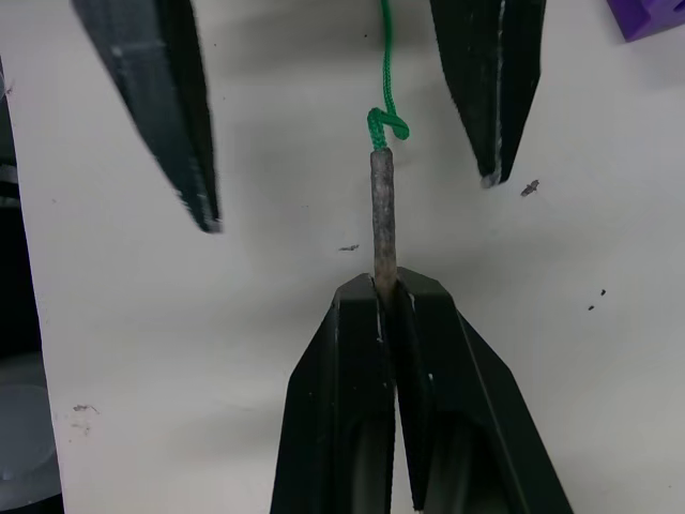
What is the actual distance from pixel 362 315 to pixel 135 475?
0.098 meters

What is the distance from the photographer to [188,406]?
0.126m

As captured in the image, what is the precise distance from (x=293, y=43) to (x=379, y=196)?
0.083 meters

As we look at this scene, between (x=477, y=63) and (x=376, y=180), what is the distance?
0.030 meters

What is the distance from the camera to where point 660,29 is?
143 millimetres

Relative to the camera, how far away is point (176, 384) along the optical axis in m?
0.127

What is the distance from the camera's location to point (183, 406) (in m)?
0.126

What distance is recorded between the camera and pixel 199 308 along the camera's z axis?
13.0cm

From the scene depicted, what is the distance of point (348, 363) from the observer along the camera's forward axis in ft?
0.216

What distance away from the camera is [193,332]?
0.129m

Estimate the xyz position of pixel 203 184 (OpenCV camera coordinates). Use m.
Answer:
(-0.023, -0.012, 0.070)

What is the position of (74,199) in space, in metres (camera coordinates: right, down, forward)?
(-0.088, -0.018, 0.137)

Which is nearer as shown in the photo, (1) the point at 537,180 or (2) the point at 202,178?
(2) the point at 202,178

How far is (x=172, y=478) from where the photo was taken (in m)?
0.122

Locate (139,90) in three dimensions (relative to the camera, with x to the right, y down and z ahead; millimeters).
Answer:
(-32, -26, 65)

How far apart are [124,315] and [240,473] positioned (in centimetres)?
6.0

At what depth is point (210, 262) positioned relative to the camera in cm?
13.1

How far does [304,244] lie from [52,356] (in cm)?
8.6

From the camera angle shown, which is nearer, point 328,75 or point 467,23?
point 467,23

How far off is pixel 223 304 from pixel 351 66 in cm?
8.9

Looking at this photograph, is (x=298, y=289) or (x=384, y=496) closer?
(x=384, y=496)
